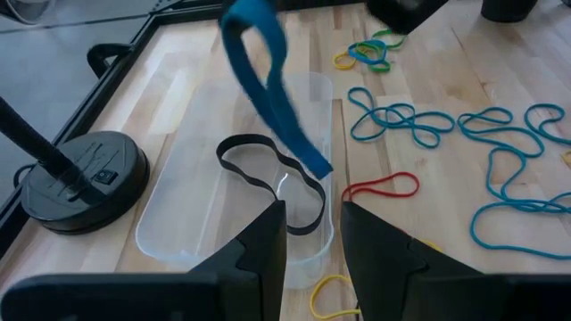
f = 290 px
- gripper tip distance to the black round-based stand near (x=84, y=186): 295 millimetres.
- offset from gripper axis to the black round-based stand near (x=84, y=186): 225 millimetres to the left / 71 millimetres down.
